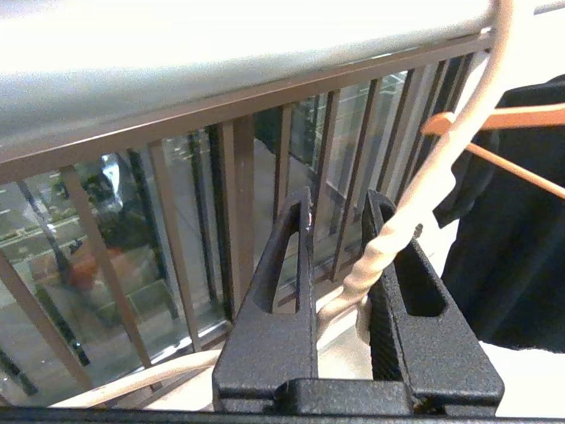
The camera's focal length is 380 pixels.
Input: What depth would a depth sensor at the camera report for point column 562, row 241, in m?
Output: about 0.539 metres
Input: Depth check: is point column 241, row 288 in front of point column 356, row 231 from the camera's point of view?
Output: yes
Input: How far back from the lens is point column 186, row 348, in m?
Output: about 1.041 metres
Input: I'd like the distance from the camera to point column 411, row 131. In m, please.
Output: about 1.031 metres
